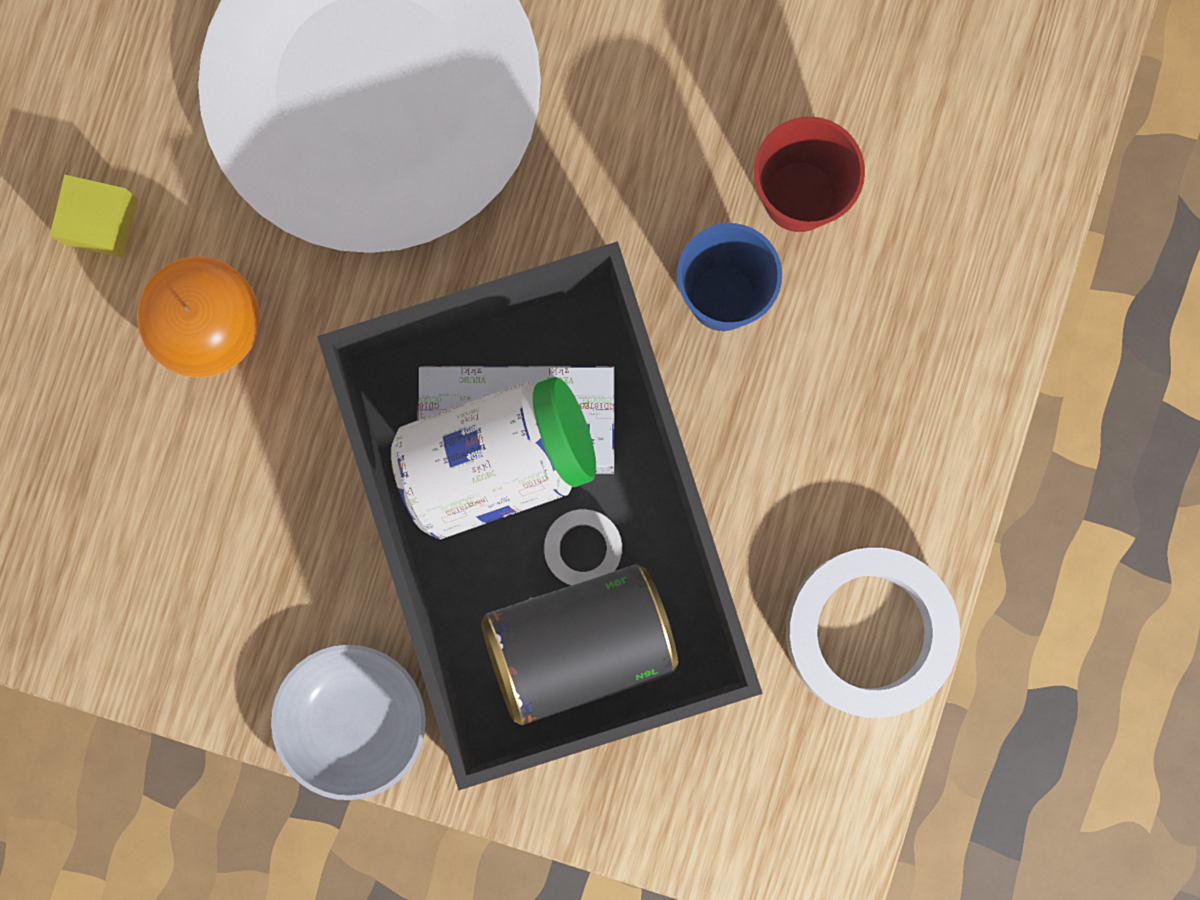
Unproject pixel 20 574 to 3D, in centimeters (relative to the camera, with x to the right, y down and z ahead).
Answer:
(-39.3, 8.4, 171.4)

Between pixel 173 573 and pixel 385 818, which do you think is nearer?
pixel 173 573

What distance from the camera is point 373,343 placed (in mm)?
1659

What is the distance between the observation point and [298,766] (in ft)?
5.52

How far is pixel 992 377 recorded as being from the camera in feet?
5.63

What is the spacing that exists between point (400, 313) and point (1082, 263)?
0.95m

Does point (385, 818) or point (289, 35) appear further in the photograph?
point (385, 818)

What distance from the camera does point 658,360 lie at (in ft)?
5.64

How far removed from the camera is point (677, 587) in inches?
67.14

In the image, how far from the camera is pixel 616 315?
1.72 metres

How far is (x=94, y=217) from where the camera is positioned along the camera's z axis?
1.69m

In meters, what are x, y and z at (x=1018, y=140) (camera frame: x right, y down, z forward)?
(0.286, -0.211, 1.726)

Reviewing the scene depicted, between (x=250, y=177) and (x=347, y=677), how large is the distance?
34.4cm

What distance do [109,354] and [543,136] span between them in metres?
0.33

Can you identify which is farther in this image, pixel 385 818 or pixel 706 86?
pixel 385 818

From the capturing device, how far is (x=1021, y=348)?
171.7cm

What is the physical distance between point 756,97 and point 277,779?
90.3 cm
